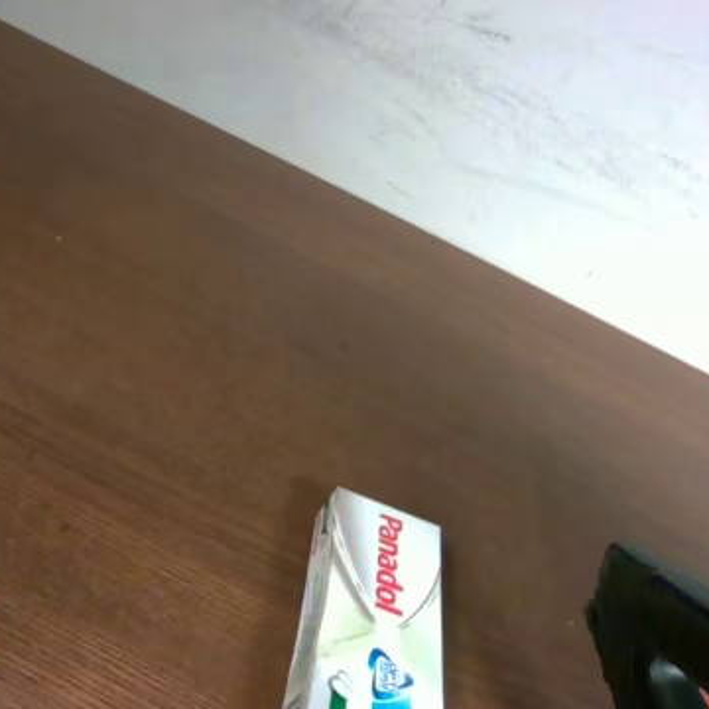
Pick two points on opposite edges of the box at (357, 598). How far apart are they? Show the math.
Actual span ≈ 5.4 cm
Edge pixels: (304, 598), (440, 598)
Span in the image = 440 − 304 = 136 px
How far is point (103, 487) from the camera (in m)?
0.272
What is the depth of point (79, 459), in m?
0.277
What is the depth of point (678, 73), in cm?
48.1
